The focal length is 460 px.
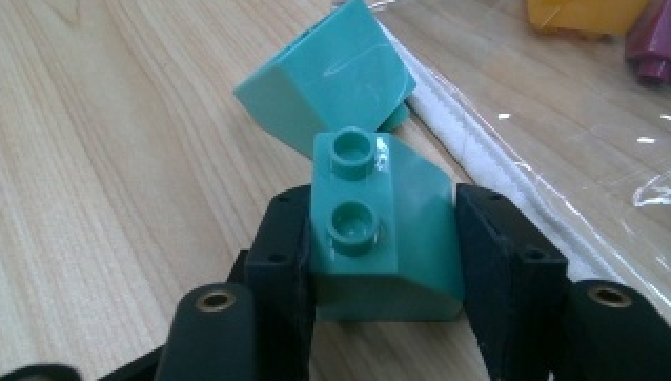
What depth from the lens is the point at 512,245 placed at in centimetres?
7.0

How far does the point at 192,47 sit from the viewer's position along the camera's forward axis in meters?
0.152

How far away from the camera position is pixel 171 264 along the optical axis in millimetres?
112

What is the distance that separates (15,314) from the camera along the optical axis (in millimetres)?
106

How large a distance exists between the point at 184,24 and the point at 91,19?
0.033 meters

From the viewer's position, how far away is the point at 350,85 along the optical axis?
113mm

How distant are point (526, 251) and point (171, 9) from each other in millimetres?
148

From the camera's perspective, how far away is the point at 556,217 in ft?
0.363

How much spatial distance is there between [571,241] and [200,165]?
0.321 ft

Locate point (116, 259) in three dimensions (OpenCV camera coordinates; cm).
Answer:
(-5.3, 1.7, 11.3)

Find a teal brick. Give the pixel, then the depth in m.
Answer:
(383, 236), 0.076 m

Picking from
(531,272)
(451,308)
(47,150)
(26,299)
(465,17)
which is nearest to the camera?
(531,272)

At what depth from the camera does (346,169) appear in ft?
0.252

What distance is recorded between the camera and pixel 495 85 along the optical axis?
0.141 meters

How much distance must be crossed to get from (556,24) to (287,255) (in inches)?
5.09

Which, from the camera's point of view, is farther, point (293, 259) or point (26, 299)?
point (26, 299)

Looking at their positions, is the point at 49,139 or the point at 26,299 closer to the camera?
the point at 26,299

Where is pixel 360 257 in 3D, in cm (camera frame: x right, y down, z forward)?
(0.4, 1.1, 7.5)
